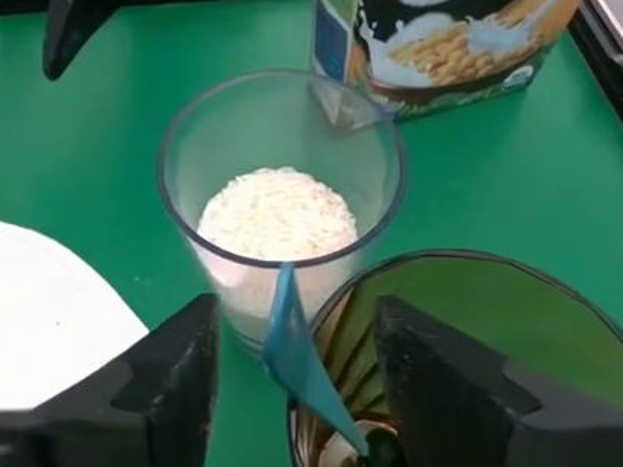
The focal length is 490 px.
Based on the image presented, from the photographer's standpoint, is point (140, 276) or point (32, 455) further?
point (140, 276)

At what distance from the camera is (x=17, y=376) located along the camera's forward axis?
0.27 meters

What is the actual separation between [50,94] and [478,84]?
0.34 metres

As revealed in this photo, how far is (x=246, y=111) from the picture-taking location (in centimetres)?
19.8

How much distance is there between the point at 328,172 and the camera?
0.728ft

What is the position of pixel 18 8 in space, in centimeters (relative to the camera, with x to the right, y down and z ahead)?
(-27.7, -21.4, 42.9)

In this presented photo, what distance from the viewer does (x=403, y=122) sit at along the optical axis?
15.09 inches

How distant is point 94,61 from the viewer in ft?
1.33

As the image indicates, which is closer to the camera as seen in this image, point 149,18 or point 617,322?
point 617,322

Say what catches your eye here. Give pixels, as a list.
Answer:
- green-tinted glass [526, 310]
- blue spoon handle [291, 338]

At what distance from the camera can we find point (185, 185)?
0.614 ft

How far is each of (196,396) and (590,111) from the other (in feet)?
1.37

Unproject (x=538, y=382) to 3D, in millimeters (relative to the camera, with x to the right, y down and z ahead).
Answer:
(30, 20, 71)

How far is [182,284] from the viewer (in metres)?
0.31

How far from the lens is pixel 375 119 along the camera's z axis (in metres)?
0.19

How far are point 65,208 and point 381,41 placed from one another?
0.24m

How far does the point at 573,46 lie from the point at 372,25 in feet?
0.79

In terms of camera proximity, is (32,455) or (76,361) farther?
(76,361)
